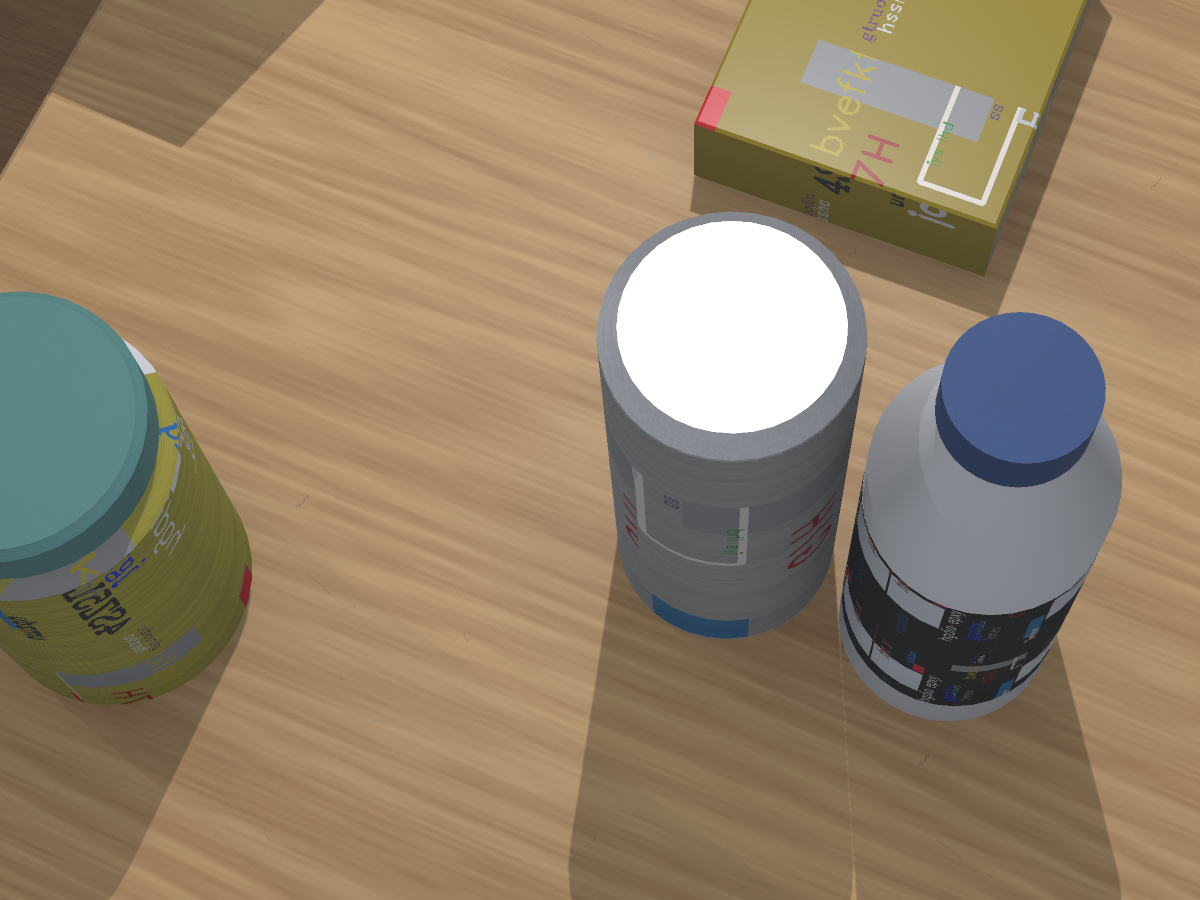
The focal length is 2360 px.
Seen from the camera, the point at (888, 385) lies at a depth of 597 millimetres.
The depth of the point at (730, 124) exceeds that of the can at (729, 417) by 139 millimetres.
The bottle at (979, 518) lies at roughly 453 millimetres from the camera.
